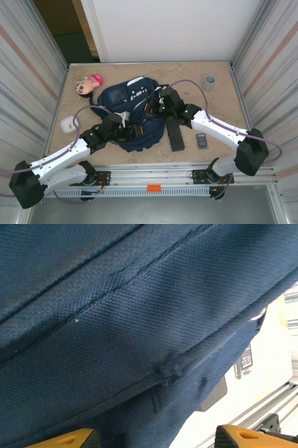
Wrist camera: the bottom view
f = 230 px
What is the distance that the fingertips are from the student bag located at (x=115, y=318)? Approx. 50mm
